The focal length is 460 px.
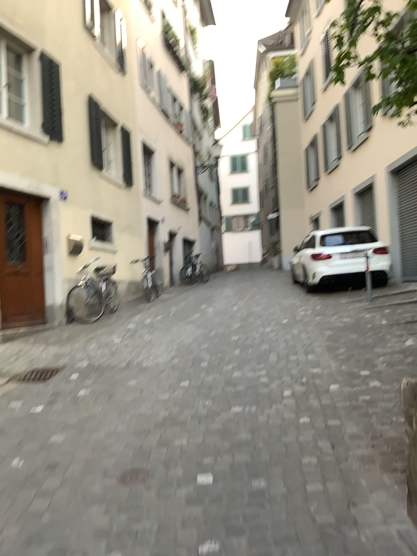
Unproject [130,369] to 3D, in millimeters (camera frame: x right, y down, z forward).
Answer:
(-826, 971, 4855)

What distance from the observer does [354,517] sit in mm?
2119

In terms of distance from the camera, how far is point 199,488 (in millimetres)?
2473

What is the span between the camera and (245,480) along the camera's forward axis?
2.52m

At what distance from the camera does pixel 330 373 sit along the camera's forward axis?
4176mm

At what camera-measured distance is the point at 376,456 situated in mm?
2639

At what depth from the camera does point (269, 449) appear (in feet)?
9.32

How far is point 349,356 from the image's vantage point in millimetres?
4629

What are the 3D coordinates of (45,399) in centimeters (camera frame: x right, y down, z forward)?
(-144, 108, 408)

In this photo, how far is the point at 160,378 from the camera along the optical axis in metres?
4.48

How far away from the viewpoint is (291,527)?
82.0 inches

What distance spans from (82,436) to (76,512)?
0.95 meters

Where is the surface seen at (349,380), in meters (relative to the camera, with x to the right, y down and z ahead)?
(1.20, 0.88, 3.96)

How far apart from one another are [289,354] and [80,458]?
2.62 m

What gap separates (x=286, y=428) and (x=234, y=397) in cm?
74

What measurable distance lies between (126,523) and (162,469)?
1.68 feet
